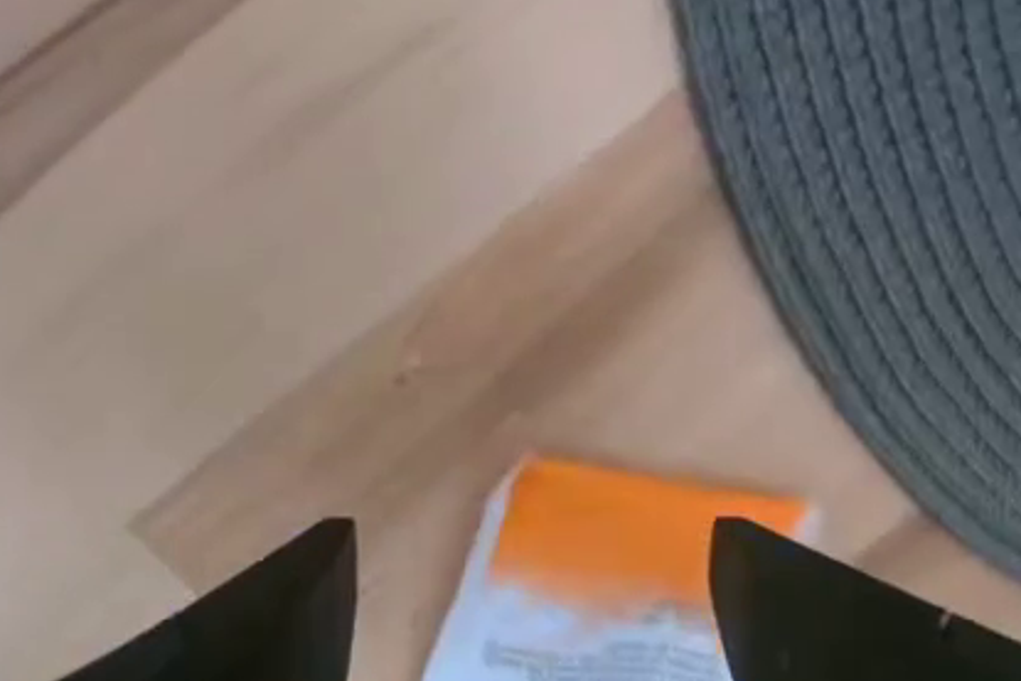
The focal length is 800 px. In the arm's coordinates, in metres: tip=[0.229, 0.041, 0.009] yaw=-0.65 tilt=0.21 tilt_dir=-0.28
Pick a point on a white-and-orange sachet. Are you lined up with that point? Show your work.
White-and-orange sachet: at (589, 672)
Going straight down, the gripper lands at: (499, 497)
Error right in the picture ≈ 0.017 m
Error up in the picture ≈ -0.035 m
Picture right, in the arm's axes = (cos(yaw), sin(yaw)) = (cos(-0.65), sin(-0.65)) = (0.796, -0.605)
Picture up, in the arm's axes = (-sin(yaw), cos(yaw)) = (0.605, 0.796)
Move = error right · picture right + error up · picture up = 0.017 · (0.796, -0.605) + (-0.035) · (0.605, 0.796) = (-0.008, -0.038) m
New position = tip + move = (0.229, 0.041) + (-0.008, -0.038) = (0.221, 0.003) m
Distance to move = √((-0.008)² + (-0.038)²) = 0.039 m
Lined up (within 0.02 m)? 0.039 ≥ 0.02, so no
